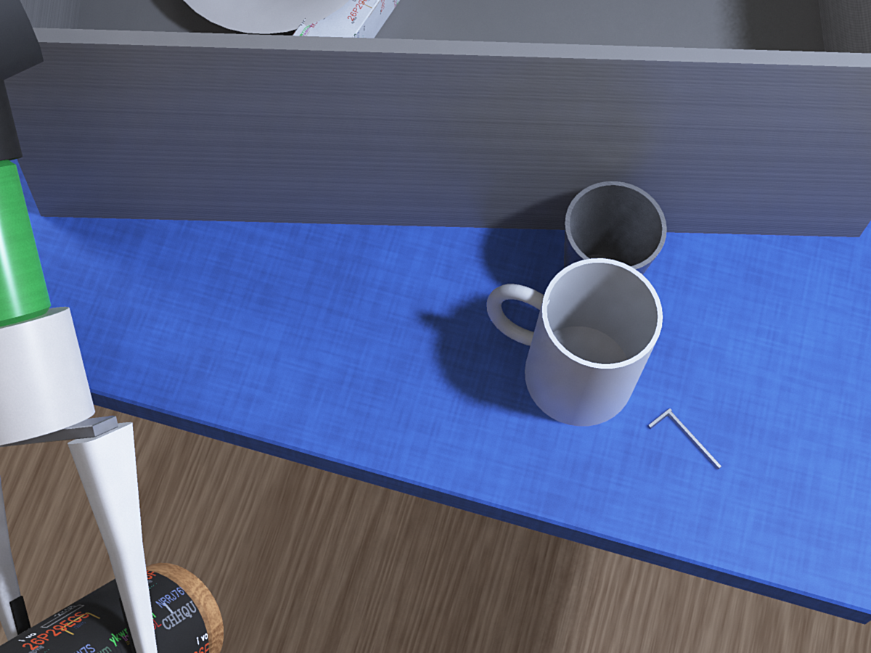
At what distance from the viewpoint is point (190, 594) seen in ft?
2.571

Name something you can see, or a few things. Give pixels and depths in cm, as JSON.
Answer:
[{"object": "mug", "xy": [593, 330], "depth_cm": 104.1}]

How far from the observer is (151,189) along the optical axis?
1024mm

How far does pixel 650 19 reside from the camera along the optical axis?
1.153m

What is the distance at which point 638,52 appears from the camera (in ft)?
2.883

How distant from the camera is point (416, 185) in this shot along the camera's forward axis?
3.336ft

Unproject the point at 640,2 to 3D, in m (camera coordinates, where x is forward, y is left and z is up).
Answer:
(1.159, -0.162, 0.256)

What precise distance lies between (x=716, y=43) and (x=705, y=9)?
0.033 metres

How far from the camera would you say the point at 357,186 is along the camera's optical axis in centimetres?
101.9

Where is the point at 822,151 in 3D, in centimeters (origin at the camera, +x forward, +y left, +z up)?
(97.3, -25.7, 11.6)

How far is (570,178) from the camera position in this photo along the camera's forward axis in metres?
1.008

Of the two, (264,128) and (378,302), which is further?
(378,302)

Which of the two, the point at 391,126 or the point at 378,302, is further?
the point at 378,302

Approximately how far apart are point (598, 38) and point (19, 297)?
23.17 inches

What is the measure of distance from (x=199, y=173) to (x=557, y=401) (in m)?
0.290

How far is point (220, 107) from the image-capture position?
0.926m

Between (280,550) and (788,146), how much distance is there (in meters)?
0.901

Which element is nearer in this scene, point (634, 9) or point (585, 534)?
point (585, 534)
